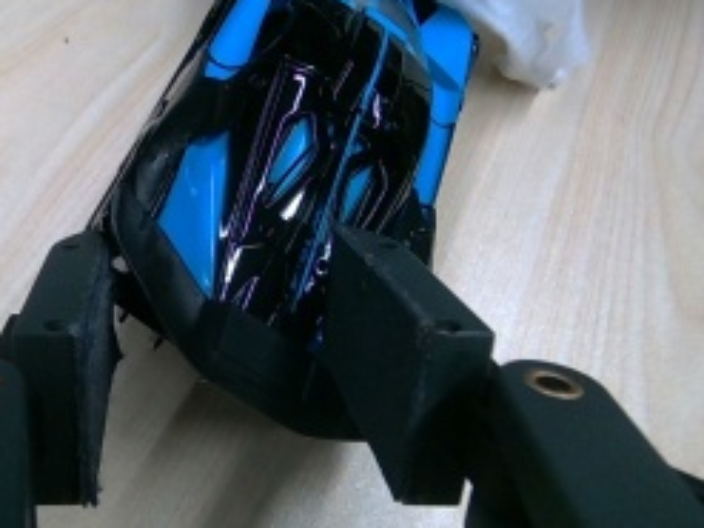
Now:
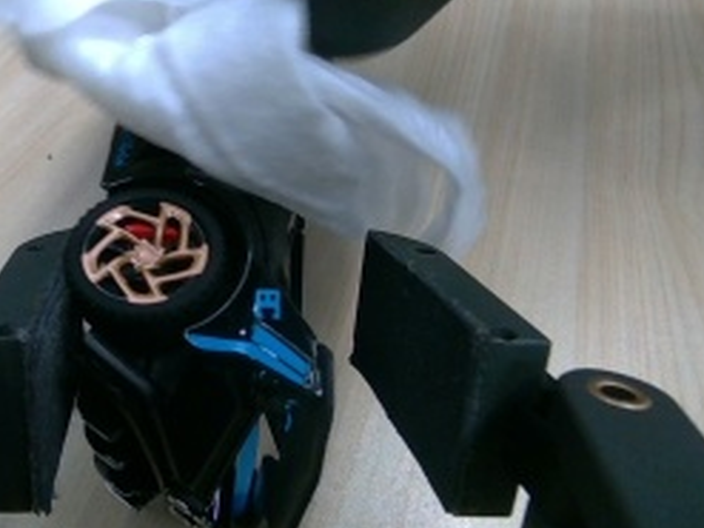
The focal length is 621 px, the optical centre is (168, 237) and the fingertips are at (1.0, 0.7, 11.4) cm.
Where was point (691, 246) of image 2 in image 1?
[671, 187]
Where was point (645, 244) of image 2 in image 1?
[626, 179]
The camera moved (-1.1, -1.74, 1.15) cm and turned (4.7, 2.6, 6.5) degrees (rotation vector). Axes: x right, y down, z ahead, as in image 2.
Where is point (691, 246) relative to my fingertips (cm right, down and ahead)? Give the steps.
In image 1: (671, 187)
Lens distortion: small
Without the rotation = (671, 187) rotated by (-4.7, -2.6, -6.5) degrees = (617, 186)
Disparity in x = 617 - 691 = -74 px
Pixels from centre = 617 - 168 = 449 px
Depth = (focal length * move right - pixels from centre * move ahead) / disparity = (621 * (-1.1) - 449 * 1.15) / (-74) = (-683.1 - 516.35) / (-74) = -1199.45 / (-74) = 16.2 cm
Right of the camera ~ 13.8 cm
Down from the camera ~ 0.2 cm
Offset = (right, down, depth) - fingertips = (13.8, 0.2, 16.2) - (1.0, 0.7, 11.4) = (12.8, -0.5, 4.8) cm
Would the fingertips close on that exact spot? no
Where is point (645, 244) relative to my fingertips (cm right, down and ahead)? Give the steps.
In image 1: (626, 179)
Lens distortion: small
Without the rotation = (626, 179) rotated by (-4.7, -2.6, -6.5) degrees = (575, 183)
Disparity in x = 575 - 645 = -70 px
Pixels from centre = 575 - 168 = 407 px
Depth = (focal length * move right - pixels from centre * move ahead) / disparity = (621 * (-1.1) - 407 * 1.15) / (-70) = (-683.1 - 468.05) / (-70) = -1151.15 / (-70) = 16.4 cm
Right of the camera ~ 12.8 cm
Down from the camera ~ 0.2 cm
Offset = (right, down, depth) - fingertips = (12.8, 0.2, 16.4) - (1.0, 0.7, 11.4) = (11.8, -0.5, 5.0) cm
Would the fingertips close on that exact spot? no
